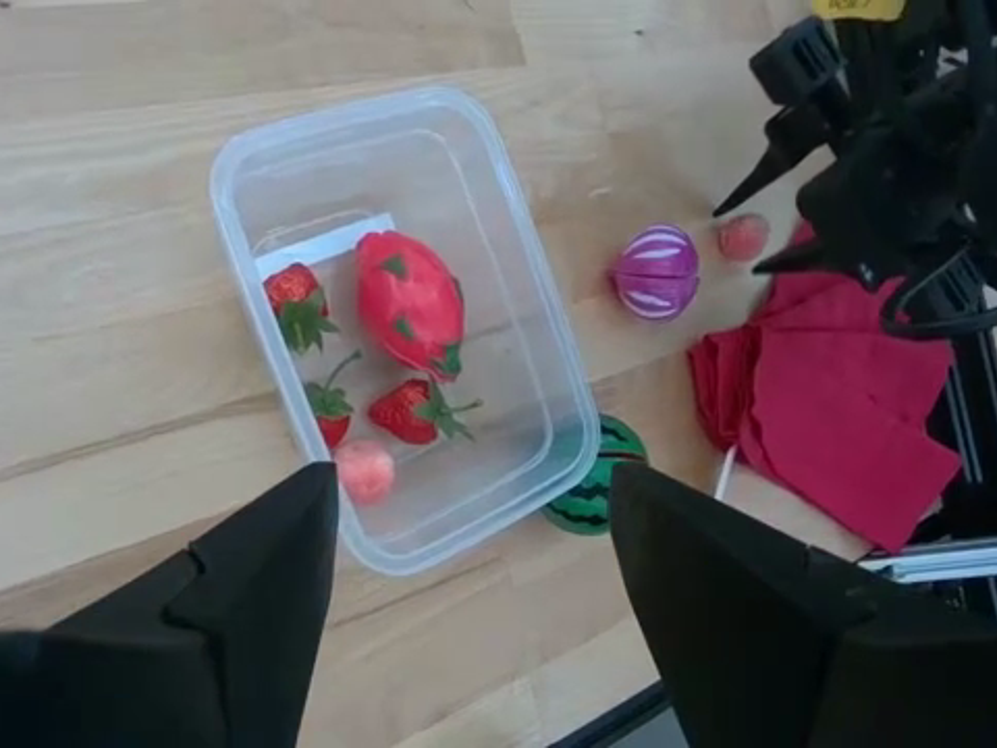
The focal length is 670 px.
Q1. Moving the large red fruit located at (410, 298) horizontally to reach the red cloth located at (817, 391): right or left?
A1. Right.

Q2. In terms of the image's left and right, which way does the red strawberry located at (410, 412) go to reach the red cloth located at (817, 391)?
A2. Right.

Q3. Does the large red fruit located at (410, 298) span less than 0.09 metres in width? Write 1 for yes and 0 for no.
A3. 1

